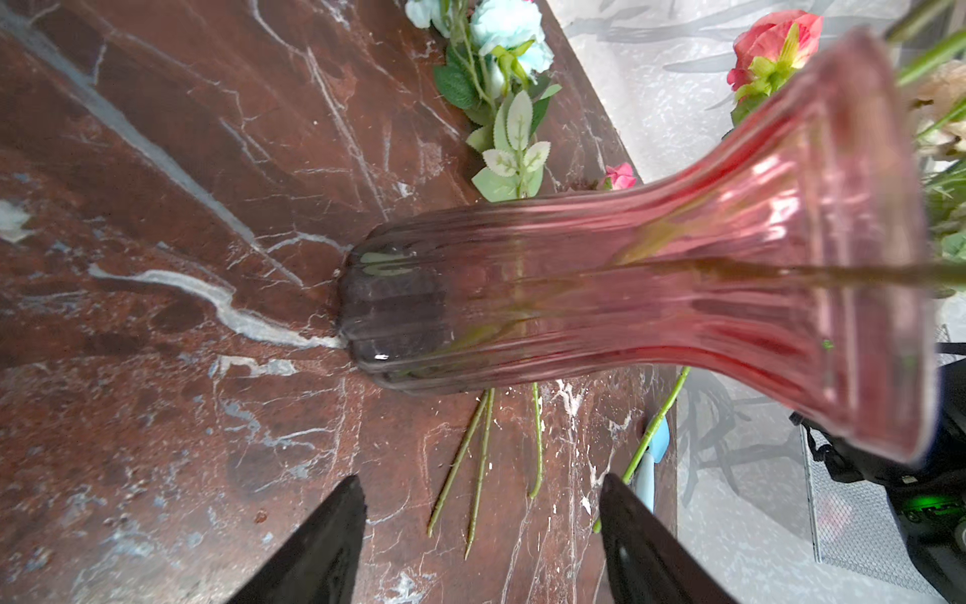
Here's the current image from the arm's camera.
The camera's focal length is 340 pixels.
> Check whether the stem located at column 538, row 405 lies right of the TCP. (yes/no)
Yes.
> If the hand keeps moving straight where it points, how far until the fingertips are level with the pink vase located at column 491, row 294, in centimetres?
Around 5.7cm to go.
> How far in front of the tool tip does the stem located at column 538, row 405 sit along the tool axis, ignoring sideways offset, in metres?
About 0.198m along the axis.
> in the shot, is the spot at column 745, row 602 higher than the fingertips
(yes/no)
No.
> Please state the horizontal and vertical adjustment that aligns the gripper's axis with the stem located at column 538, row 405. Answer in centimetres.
Go 6.1cm to the right and 15.3cm down.
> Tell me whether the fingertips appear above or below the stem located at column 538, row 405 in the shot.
In the shot, the fingertips are below the stem located at column 538, row 405.
